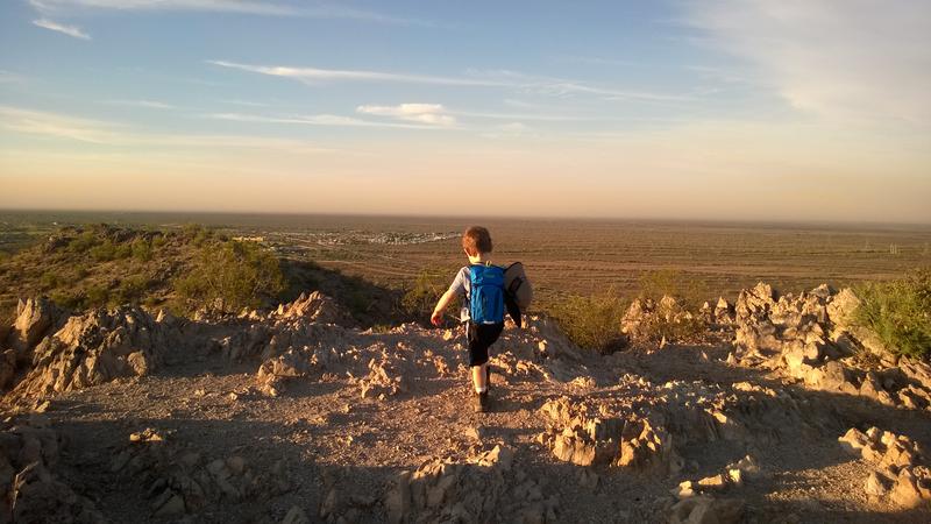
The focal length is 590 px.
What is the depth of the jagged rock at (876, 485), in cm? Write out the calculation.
Opposite edges: (865, 479), (889, 490)
Actual span ~ 25.3 cm
Span in pixels = sqrt((889 - 865)**2 + (490 - 479)**2) = 26 px
Distance from the camera = focal length * actual span / span in pixels = 590 * 25.3 / 26 = 574.1 cm
